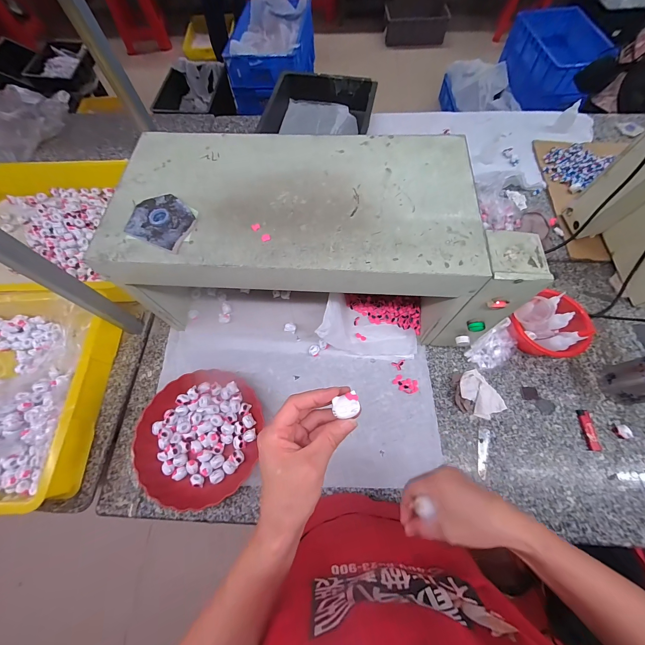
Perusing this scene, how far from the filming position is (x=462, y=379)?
1.940 ft

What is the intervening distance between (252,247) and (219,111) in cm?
204.9

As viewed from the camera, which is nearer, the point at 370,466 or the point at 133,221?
the point at 133,221

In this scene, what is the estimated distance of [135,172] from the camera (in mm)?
488

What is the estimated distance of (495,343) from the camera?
24.08 inches

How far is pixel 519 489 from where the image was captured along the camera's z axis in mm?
532

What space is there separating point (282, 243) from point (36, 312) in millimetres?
660

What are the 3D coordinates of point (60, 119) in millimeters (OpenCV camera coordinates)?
(-920, -710, 992)

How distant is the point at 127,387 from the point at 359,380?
0.519 m

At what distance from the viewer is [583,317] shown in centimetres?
58.9

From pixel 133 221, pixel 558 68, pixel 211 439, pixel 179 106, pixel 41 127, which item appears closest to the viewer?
pixel 133 221

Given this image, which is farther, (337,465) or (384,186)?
(337,465)

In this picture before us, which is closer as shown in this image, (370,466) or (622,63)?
(370,466)

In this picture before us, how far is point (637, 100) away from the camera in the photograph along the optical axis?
103.3cm

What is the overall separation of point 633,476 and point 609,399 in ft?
0.465

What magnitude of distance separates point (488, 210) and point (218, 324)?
74.0cm

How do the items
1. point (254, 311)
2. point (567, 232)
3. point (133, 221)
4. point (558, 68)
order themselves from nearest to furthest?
point (133, 221) < point (254, 311) < point (567, 232) < point (558, 68)

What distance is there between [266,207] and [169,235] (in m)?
0.151

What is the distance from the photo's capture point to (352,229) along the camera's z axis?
422 mm

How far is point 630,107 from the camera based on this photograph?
1.051 m

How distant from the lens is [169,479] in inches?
21.11

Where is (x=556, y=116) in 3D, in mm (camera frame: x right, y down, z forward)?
(770, -676, 931)

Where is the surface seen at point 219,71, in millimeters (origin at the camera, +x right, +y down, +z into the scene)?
(-688, -1673, 1883)
